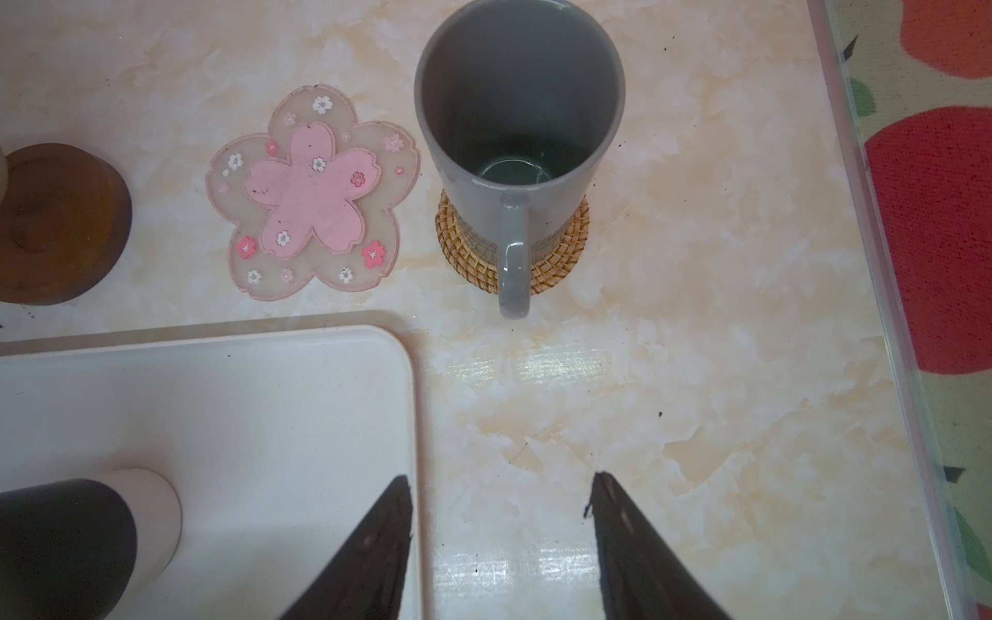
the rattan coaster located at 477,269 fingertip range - 16 cm
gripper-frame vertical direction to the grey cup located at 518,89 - Up
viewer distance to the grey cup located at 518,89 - 18 cm
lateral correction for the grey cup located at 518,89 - Right
